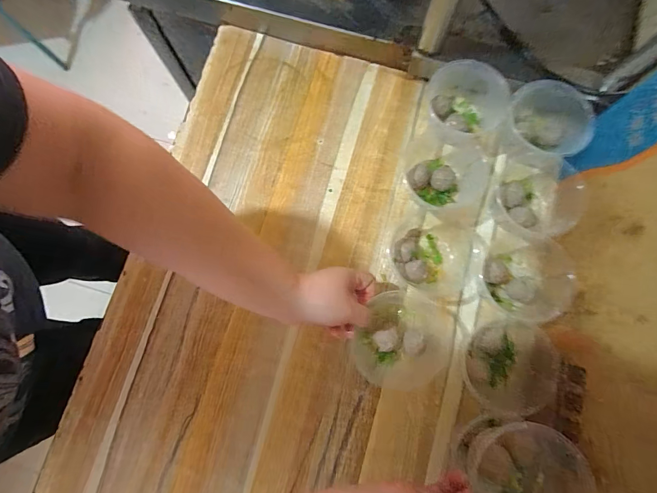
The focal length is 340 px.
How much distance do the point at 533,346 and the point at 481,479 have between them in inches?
6.90

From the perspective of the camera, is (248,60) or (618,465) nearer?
(618,465)

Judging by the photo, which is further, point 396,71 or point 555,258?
point 396,71

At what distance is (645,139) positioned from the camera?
358mm

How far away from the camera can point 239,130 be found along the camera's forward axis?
50.6 centimetres

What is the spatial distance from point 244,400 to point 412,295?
257 mm

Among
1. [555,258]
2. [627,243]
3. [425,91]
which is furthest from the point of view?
[425,91]

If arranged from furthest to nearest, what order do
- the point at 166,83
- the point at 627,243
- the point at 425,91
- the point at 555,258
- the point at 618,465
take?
the point at 166,83 > the point at 425,91 > the point at 555,258 > the point at 627,243 > the point at 618,465

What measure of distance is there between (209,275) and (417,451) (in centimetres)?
32.7

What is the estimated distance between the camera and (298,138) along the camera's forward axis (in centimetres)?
50.7

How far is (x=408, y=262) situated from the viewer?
17.46 inches

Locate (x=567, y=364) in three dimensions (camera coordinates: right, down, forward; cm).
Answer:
(27.0, 13.3, 38.4)

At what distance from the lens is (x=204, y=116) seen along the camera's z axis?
50.8 centimetres

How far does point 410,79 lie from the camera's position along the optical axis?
51.1cm

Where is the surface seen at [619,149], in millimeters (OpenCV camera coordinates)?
(332, -111, 388)

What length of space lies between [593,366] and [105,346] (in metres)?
0.571

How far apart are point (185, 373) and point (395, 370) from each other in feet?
0.888

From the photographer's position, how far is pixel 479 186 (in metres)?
0.471

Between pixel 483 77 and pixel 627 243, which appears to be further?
pixel 483 77

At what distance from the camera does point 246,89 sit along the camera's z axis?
51.5 cm

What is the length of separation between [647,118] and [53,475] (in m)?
0.785

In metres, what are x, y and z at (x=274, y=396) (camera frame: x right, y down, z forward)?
(-0.069, 0.193, 0.438)

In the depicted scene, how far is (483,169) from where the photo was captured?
1.537 feet
